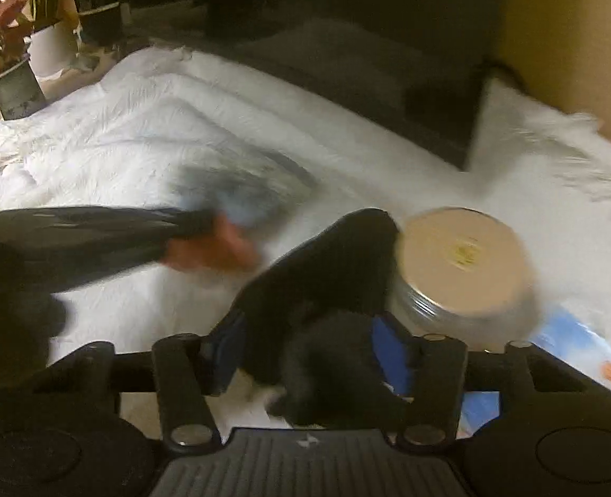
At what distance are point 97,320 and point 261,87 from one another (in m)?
0.266

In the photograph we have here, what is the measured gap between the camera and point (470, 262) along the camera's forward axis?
0.175 metres

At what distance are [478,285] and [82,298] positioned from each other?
0.278m

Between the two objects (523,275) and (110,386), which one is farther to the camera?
(523,275)

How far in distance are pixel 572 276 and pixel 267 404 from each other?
8.92 inches

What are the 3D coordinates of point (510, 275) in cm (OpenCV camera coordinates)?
(9.4, 1.3, 17.0)

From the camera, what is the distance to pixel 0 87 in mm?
516

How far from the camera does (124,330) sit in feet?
0.870

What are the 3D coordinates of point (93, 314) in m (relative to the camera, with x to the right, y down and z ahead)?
(-0.160, 0.051, 0.276)

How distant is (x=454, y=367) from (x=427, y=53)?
0.233 meters

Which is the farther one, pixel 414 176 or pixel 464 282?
pixel 414 176

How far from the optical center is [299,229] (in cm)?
27.9

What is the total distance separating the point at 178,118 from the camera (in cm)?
37.1

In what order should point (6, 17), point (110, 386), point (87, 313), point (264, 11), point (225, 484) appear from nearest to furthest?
point (225, 484), point (110, 386), point (87, 313), point (264, 11), point (6, 17)

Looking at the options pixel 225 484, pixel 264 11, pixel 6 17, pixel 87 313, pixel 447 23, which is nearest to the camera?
pixel 225 484

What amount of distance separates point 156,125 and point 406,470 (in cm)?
39.2

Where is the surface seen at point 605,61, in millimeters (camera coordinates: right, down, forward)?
(245, -150, 239)

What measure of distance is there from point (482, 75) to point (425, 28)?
0.051m

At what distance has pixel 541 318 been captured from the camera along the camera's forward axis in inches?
9.69

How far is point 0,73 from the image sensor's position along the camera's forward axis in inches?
20.03

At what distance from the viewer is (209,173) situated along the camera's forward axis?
31.3 cm

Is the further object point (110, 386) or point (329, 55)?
point (329, 55)

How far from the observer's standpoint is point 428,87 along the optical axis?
259 mm
